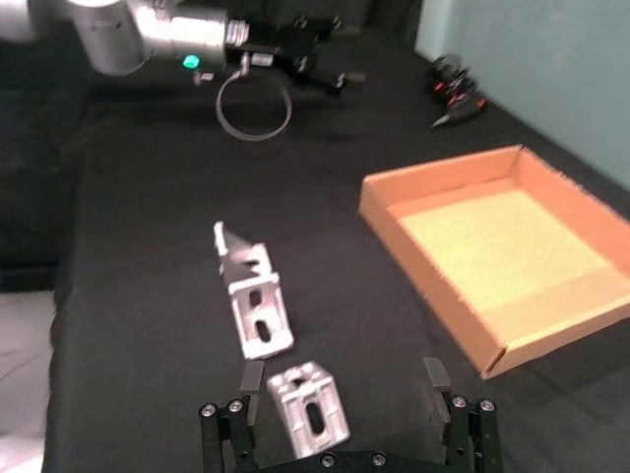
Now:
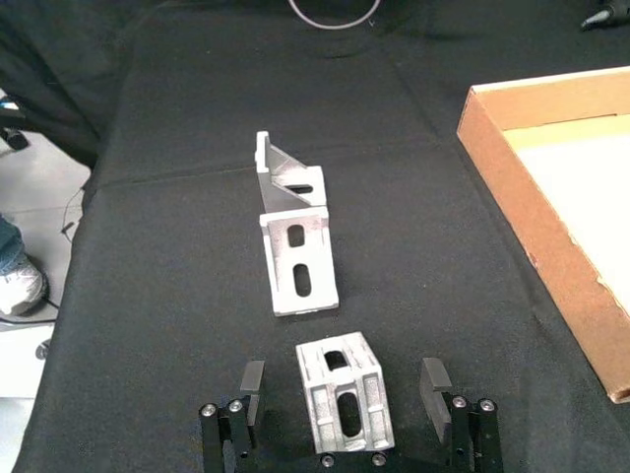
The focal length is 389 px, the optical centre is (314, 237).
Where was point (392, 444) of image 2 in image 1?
[348, 435]
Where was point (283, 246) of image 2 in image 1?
[248, 307]
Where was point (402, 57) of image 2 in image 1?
[310, 155]
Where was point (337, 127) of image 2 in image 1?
[269, 213]
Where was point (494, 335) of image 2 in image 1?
[405, 349]
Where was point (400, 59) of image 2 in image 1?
[309, 157]
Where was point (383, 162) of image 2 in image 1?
[309, 236]
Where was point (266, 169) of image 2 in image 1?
[226, 251]
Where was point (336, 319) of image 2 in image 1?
[292, 356]
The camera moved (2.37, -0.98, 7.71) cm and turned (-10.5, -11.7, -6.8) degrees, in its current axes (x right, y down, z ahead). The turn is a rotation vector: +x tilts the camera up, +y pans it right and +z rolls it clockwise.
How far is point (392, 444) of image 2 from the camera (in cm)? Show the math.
In image 1: (348, 435)
Lens distortion: small
With the camera's turn undone = (348, 435) rotated by (10.5, 11.7, 6.8) degrees = (406, 364)
Shift in y = 364 − 444 = -80 px
Pixels from centre = 364 − 237 = 127 px
Depth = (focal length × move down − pixels from centre × move ahead) ÷ shift = (389 × (-0.98) − 127 × 7.71) ÷ (-80) = (-381.22 − 979.17) ÷ (-80) = -1360.39 ÷ (-80) = 17.0 cm
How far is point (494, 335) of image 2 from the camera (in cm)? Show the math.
In image 1: (405, 349)
Lens distortion: small
With the camera's turn undone = (405, 349) rotated by (10.5, 11.7, 6.8) degrees = (478, 295)
Shift in y = 295 − 335 = -40 px
Pixels from centre = 295 − 237 = 58 px
Depth = (focal length × move down − pixels from centre × move ahead) ÷ shift = (389 × (-0.98) − 58 × 7.71) ÷ (-40) = (-381.22 − 447.18) ÷ (-40) = -828.4 ÷ (-40) = 20.7 cm
